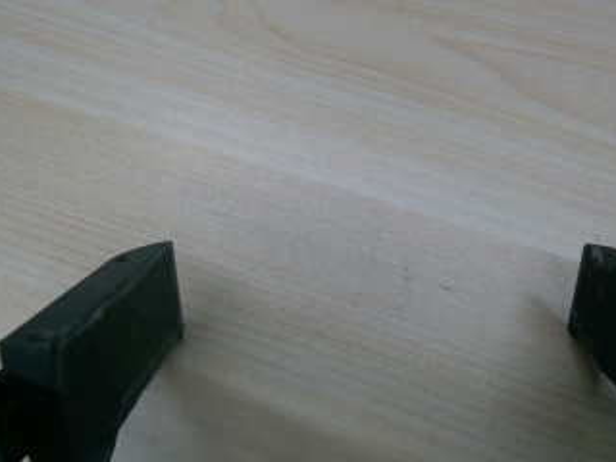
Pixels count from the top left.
From where the picture was taken, point (258, 95) is about 5.3 inches away.
From where the picture was taken, point (81, 251) is about 4.4 inches away.
From where the picture was taken, point (295, 172) is about 4.7 inches away.
From where the picture was taken, point (139, 106) is about 5.3 inches away.
From where the picture was taken, point (2, 66) is about 5.7 inches away.
